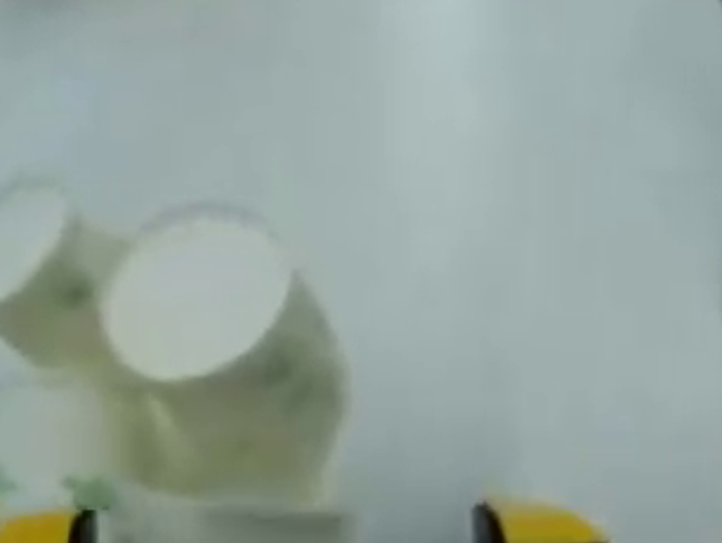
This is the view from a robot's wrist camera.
Along the viewing direction, how far away is the spot at [182, 107]? Use meters.
Its depth is about 0.284 meters.

Where along the depth axis is the spot at [303, 161], counting from the camera? Use meters.
0.253 meters.

Depth reading at the spot at [234, 211]? Use meters.
It's about 0.239 meters away.

Distance, the spot at [234, 211] to the spot at [182, 107]? Use meters.
Looks like 0.097 meters.

Estimate the camera's range to the spot at [491, 72]. Use meters.
Roughly 0.285 meters from the viewpoint.

Could you estimate how far the spot at [60, 126] is from the camera? Use meters.
It's roughly 0.290 meters from the lens.

